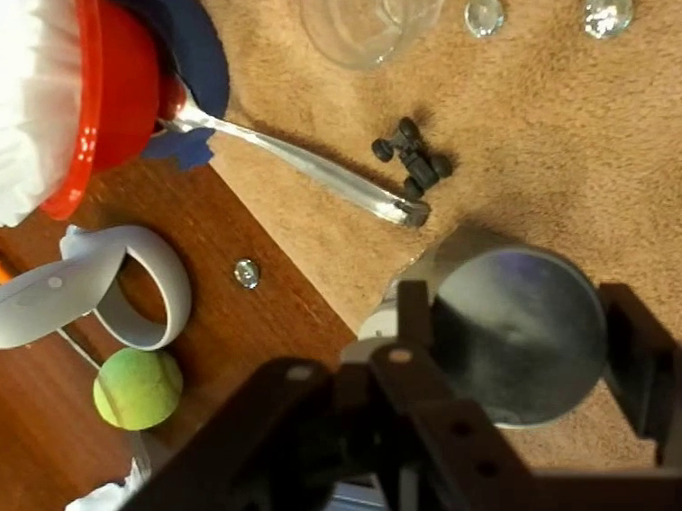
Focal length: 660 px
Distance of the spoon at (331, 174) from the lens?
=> Looks like 37.8 centimeters.
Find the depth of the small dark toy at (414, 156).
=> That's 34.3 centimeters.
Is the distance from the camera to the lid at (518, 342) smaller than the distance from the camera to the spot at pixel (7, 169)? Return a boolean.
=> true
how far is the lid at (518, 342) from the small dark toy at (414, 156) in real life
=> The distance is about 20.3 centimeters.
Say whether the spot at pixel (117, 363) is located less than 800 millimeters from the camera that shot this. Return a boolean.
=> true
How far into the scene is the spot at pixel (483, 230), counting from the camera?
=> Approximately 34.9 centimeters.
